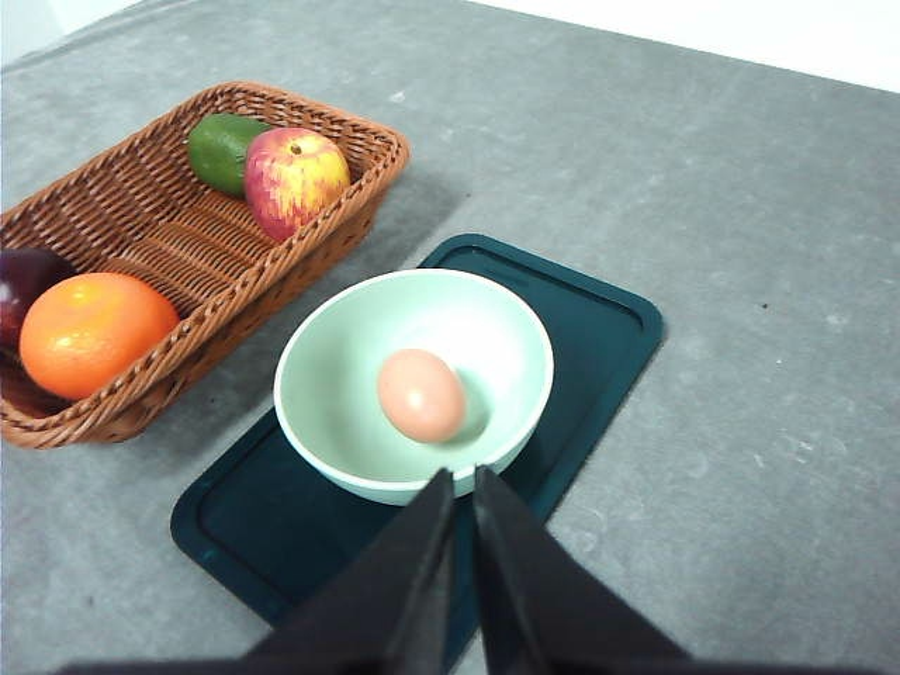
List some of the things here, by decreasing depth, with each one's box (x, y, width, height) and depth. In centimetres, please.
1. brown wicker basket: [0, 82, 409, 367]; 46.7 cm
2. green avocado: [187, 112, 84, 86]; 45.4 cm
3. red yellow apple: [245, 128, 105, 114]; 39.9 cm
4. dark purple fruit: [0, 248, 76, 102]; 36.8 cm
5. light green bowl: [274, 269, 280, 236]; 33.8 cm
6. orange fruit: [20, 273, 159, 126]; 32.8 cm
7. dark green tray: [170, 235, 492, 430]; 32.4 cm
8. brown egg: [377, 349, 88, 94]; 32.2 cm

